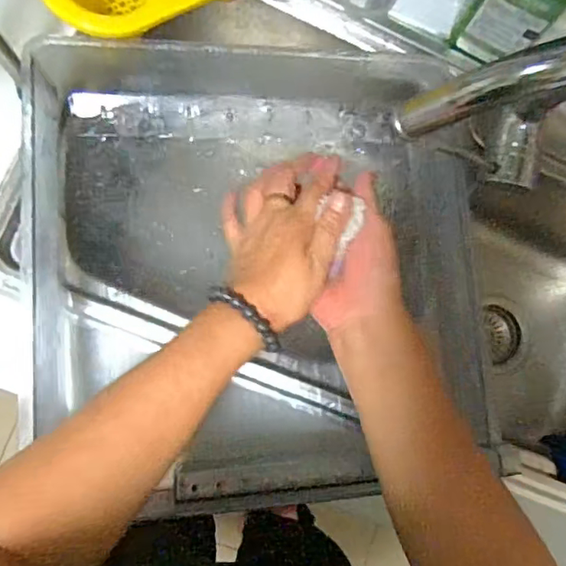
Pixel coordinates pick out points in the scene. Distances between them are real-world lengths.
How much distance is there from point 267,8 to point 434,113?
0.338m

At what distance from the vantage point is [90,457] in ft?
1.034

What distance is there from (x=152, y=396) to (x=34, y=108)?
276 mm

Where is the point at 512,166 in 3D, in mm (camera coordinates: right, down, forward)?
(227, -113, 522)

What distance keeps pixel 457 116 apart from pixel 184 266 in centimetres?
29.5

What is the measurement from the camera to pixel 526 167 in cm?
52.6

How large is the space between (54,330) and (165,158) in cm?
20.3

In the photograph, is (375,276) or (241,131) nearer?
(375,276)

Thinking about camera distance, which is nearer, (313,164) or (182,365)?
(182,365)

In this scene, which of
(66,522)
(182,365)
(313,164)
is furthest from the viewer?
(313,164)

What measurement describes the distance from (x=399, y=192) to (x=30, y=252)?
1.193 ft

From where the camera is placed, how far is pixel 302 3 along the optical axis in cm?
60.3

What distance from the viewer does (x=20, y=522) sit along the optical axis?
11.29 inches

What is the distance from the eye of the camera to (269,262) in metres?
0.389

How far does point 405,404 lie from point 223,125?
350 millimetres

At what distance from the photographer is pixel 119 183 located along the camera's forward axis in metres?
0.551

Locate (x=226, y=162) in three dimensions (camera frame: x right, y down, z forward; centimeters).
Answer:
(-5.6, -12.0, 56.3)

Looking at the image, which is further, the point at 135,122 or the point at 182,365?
the point at 135,122

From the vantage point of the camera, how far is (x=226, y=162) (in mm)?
563

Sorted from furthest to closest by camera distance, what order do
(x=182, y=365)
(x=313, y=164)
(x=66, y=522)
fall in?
(x=313, y=164) > (x=182, y=365) > (x=66, y=522)

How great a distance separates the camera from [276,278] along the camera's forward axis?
381 millimetres

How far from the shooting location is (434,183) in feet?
1.900

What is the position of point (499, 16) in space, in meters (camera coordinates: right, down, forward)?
(0.206, -0.250, 0.517)
